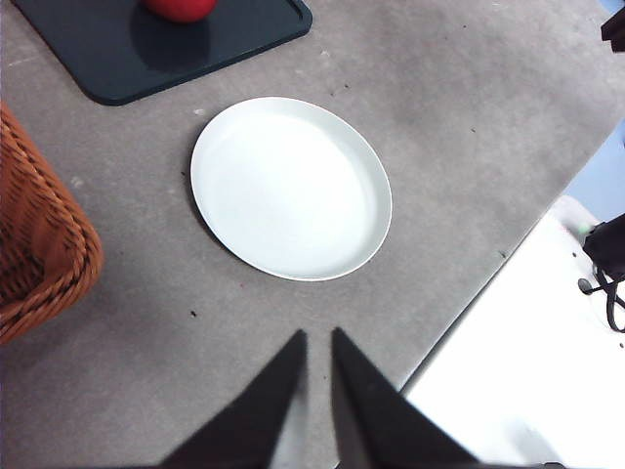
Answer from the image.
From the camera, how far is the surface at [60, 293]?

That's 25.5 cm.

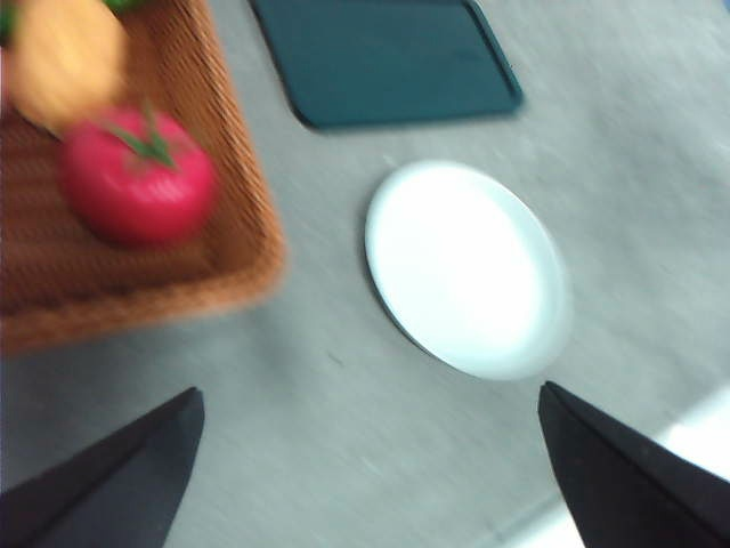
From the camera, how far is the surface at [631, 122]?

That's 63.9 cm.

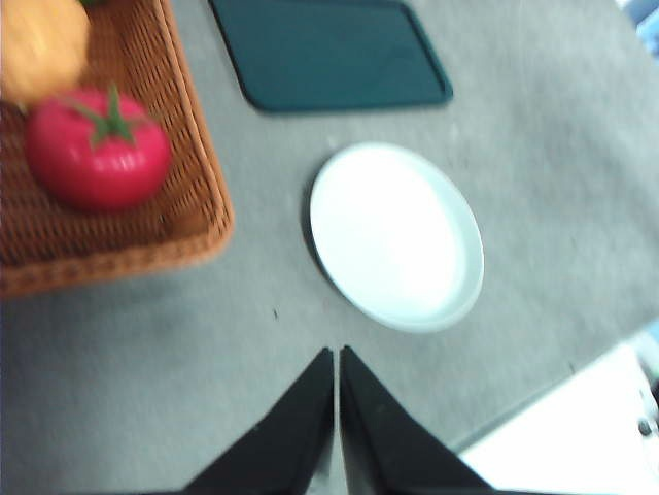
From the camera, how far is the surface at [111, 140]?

That's 28.0 cm.

